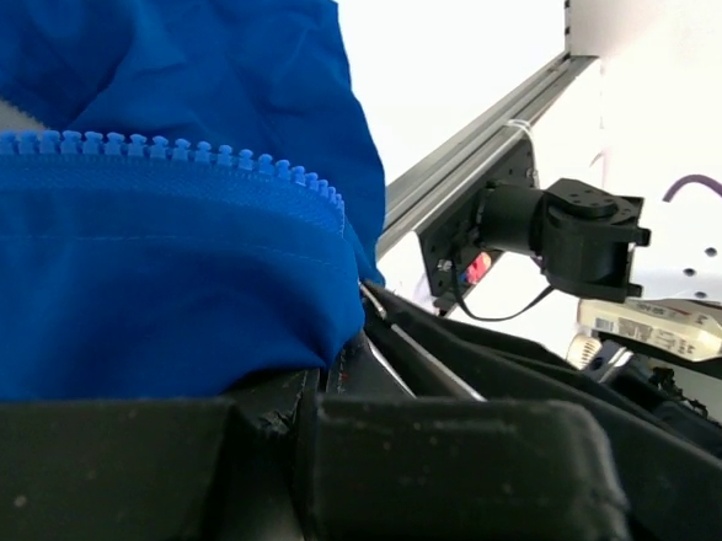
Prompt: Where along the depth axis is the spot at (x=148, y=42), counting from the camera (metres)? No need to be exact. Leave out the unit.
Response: 0.20

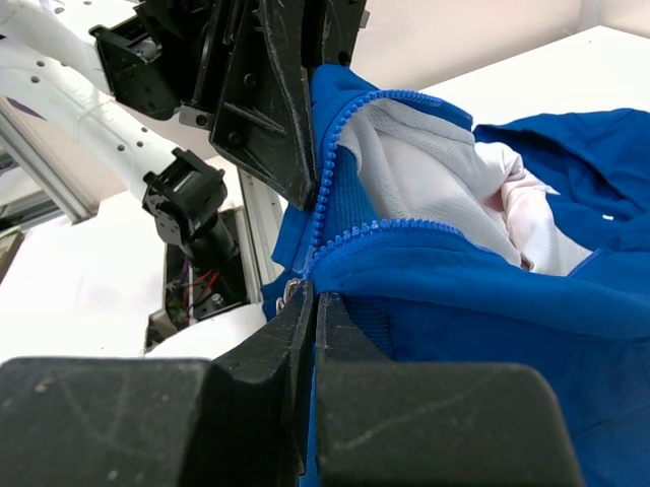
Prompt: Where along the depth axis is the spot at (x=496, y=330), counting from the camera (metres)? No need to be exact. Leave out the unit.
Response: 0.16

